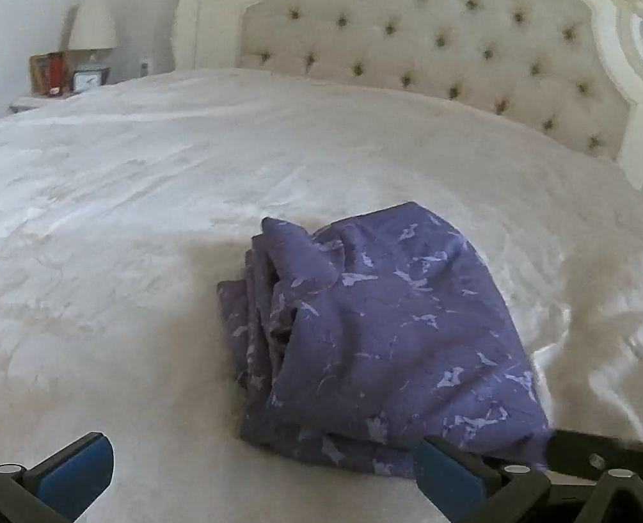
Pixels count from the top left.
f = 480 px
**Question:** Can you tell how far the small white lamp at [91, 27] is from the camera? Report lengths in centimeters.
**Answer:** 145.5 cm

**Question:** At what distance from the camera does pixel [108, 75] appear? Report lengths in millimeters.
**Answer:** 1646 mm

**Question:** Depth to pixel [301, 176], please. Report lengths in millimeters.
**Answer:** 757 mm

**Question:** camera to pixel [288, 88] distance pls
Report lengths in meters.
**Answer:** 1.313 m

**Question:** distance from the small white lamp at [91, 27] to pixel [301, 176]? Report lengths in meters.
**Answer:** 1.263 m

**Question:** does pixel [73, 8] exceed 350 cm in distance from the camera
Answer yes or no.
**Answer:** no

